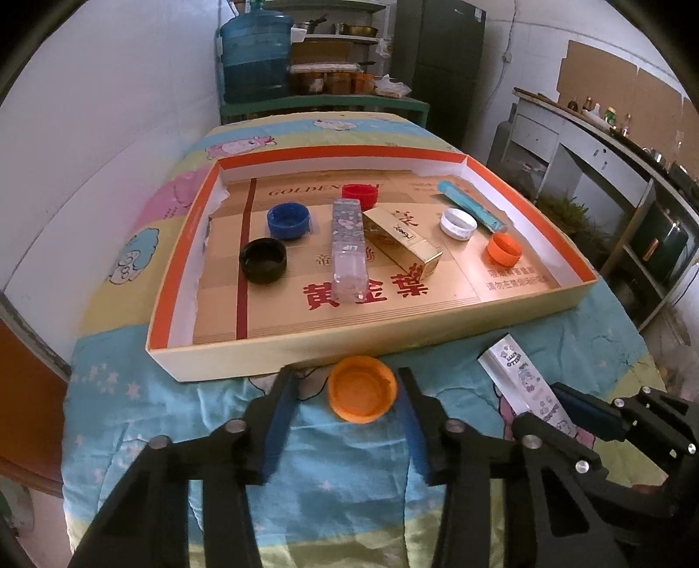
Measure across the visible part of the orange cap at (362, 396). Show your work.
Real span ≈ 3.1 cm
Opposite edges: (362, 355), (362, 424)
Span in pixels = 424 − 355 = 69 px
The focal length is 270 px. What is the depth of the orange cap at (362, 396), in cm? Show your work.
Distance = focal length × real span ÷ span in pixels = 270 × 3.1 ÷ 69 = 12.1 cm
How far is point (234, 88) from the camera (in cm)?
66.4
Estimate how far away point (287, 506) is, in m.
0.09
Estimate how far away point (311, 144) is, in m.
0.34
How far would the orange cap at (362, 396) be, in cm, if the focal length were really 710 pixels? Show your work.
Distance = focal length × real span ÷ span in pixels = 710 × 3.1 ÷ 69 = 31.9 cm
